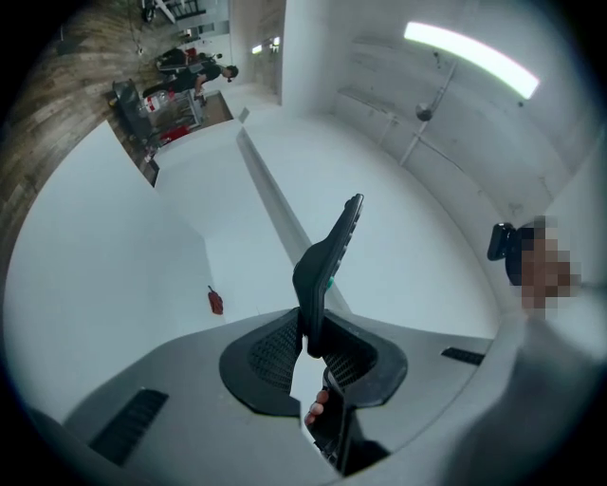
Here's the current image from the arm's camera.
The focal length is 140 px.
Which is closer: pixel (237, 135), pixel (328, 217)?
pixel (328, 217)
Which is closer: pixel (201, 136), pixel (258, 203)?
pixel (258, 203)
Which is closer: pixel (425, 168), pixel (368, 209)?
pixel (368, 209)
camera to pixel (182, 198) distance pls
41.8 in
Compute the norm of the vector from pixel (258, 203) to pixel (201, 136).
54.4 in
